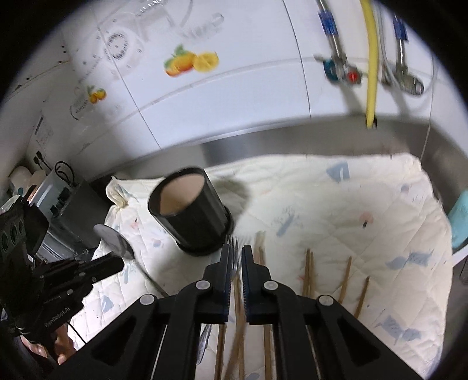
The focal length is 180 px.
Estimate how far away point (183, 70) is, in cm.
24.8
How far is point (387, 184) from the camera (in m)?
0.248
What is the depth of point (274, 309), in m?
0.069
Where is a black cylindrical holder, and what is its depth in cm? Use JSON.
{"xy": [181, 198], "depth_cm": 30.8}
